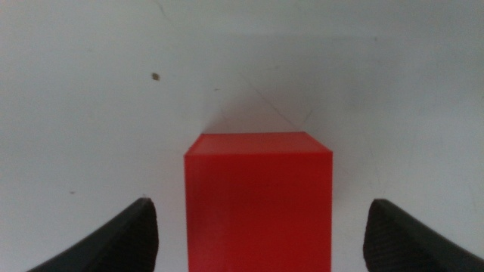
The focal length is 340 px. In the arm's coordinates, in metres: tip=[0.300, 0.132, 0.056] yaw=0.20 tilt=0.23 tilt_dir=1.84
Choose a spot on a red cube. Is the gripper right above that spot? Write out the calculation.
Red cube: pixel (257, 199)
Where the gripper would land: (261, 225)
Offset right in the picture ≈ -0.001 m
Offset up in the picture ≈ 0.009 m
Picture right, in the arm's axes = (cos(yaw), sin(yaw)) = (cos(0.20), sin(0.20)) = (0.980, 0.199)
Picture up, in the arm's axes = (-sin(yaw), cos(yaw)) = (-0.199, 0.980)
Move = offset right × picture right + offset up × picture up = -0.001 × (0.980, 0.199) + 0.009 × (-0.199, 0.980) = (-0.003, 0.009) m
Goal = tip + move = (0.300, 0.132) + (-0.003, 0.009) = (0.297, 0.141) m
Length of the move = √((-0.003)² + 0.009²) = 0.009 m
Lined up (within 0.02 m)? 0.009 < 0.02, so yes
